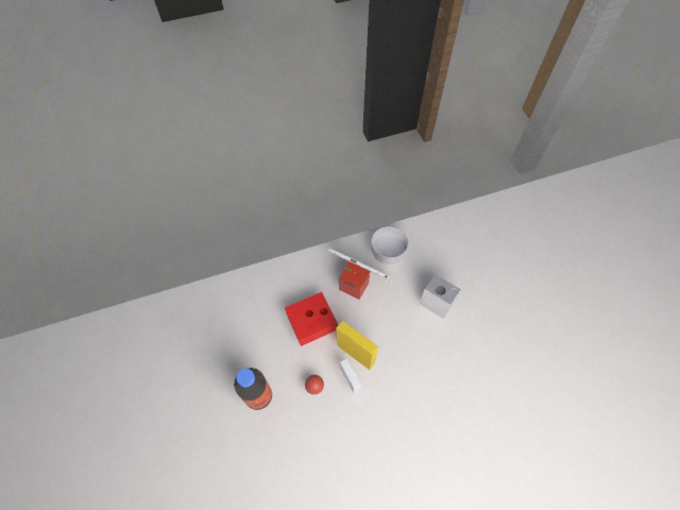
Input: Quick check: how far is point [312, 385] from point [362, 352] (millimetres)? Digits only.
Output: 121
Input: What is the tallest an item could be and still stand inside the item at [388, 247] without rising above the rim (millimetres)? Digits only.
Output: 33
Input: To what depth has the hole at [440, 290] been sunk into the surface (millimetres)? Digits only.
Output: 28
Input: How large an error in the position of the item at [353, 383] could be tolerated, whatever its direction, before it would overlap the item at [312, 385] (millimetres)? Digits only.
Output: 44
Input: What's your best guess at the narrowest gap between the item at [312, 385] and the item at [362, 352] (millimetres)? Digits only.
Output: 78
